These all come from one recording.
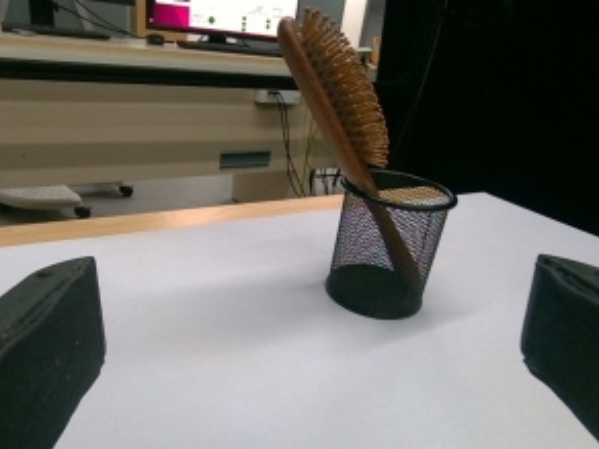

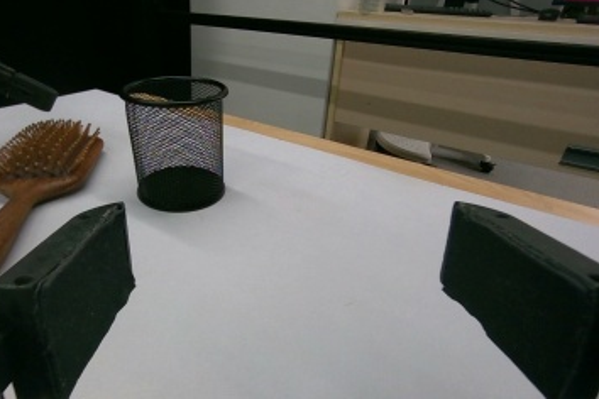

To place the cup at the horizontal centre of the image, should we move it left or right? Right.
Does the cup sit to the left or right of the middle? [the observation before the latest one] Right.
